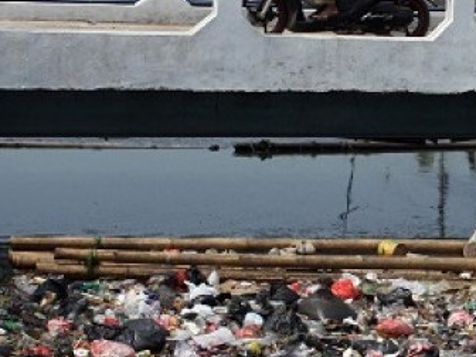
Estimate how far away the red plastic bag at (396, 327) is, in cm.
1178.1
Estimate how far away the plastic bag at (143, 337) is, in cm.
1132.4
